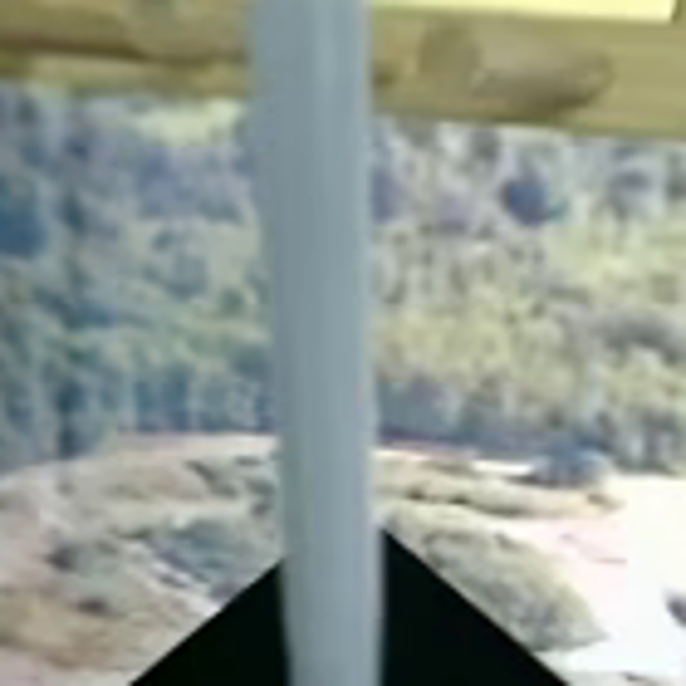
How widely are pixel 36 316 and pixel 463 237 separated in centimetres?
10.7

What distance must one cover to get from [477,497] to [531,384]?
0.03 m

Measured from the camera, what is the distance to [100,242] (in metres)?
0.27

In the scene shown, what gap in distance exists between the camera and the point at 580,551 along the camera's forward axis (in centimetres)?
24.5

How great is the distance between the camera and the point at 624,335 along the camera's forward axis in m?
0.24

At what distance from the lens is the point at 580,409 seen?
24.2 centimetres

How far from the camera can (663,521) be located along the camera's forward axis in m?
0.24

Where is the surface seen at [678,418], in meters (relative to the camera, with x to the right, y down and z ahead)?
(0.066, 0.015, 0.234)

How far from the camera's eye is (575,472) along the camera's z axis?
24.4 centimetres

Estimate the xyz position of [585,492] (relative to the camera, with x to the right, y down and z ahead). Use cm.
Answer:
(5.0, 3.1, 24.4)

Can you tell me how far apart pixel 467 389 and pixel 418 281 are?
2.5cm

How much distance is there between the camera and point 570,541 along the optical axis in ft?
0.81

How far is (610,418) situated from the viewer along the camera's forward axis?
9.42 inches

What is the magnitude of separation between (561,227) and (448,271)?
0.03 meters

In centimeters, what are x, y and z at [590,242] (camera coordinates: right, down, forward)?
(4.9, -2.0, 23.5)

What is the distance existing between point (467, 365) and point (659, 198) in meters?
0.05

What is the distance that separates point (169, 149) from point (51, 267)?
4.3 centimetres

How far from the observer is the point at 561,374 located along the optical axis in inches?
9.55
